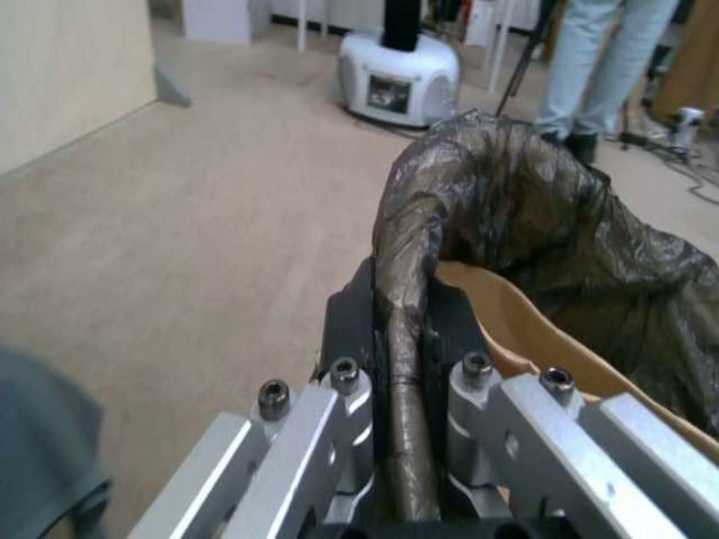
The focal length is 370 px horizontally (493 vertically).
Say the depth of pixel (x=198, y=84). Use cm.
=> About 135.7 cm
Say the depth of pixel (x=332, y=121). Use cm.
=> About 130.3 cm
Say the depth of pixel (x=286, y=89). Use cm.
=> About 145.1 cm
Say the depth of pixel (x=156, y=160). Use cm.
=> About 96.4 cm
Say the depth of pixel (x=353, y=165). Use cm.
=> About 109.3 cm
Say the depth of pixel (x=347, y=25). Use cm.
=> About 208.5 cm
